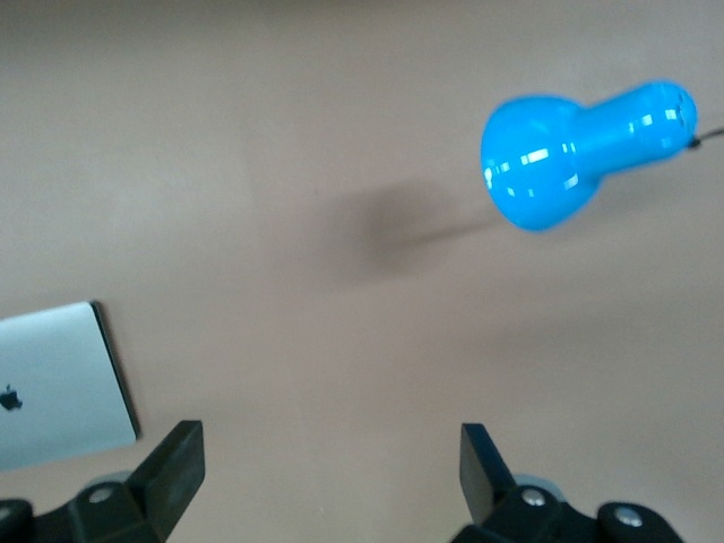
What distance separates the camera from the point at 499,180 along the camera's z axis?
0.349 metres

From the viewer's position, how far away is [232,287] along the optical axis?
0.602 meters

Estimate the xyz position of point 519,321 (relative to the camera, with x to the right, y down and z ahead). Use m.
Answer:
(0.219, 0.069, 0.618)

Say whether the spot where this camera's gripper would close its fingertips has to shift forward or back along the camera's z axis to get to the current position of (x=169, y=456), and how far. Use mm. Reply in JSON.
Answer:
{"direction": "back", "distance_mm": 40}

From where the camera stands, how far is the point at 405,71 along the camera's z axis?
56.8 cm

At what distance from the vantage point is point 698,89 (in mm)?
579

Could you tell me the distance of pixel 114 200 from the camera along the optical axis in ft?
1.909

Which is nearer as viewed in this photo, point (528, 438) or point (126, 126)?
point (126, 126)

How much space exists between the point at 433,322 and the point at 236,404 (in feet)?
0.996

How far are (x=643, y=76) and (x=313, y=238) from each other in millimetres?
488

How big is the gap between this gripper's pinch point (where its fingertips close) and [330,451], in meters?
0.517

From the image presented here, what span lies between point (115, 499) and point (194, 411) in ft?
1.874

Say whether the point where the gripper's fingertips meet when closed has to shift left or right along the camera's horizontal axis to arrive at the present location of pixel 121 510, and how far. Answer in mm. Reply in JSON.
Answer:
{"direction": "left", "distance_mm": 45}

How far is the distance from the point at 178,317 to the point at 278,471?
26.8 cm

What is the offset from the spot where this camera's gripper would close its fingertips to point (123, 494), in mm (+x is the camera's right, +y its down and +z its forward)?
(-49, -5, -57)

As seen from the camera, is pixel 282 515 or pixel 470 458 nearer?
pixel 470 458

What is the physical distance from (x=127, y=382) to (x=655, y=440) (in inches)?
30.58

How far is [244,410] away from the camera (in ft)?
2.054

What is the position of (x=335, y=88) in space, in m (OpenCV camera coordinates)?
(-0.038, -0.241, 0.569)

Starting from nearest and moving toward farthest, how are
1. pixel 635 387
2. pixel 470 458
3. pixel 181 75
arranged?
pixel 470 458, pixel 181 75, pixel 635 387

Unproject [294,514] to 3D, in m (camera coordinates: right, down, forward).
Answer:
(-0.105, 0.360, 0.650)

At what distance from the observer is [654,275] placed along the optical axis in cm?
61.2

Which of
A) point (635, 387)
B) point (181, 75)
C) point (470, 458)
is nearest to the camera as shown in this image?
point (470, 458)

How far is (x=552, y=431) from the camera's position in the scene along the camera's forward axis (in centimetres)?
64.1

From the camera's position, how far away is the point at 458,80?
57.1cm

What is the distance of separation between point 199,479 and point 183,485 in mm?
15

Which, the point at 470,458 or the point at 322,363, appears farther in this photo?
the point at 322,363
